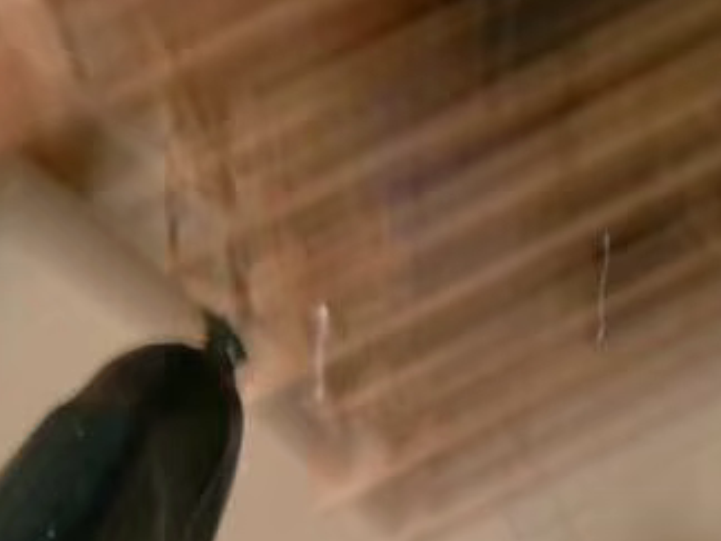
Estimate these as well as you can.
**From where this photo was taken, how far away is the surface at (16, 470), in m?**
Looks like 0.070 meters.

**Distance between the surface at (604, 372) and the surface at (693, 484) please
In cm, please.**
12.8 centimeters

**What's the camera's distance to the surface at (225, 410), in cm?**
Approximately 9.7 centimeters.

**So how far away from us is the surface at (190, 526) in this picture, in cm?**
It's about 8.6 centimeters away.

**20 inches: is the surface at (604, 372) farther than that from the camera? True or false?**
true

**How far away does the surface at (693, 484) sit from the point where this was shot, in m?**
That's 0.778 meters.

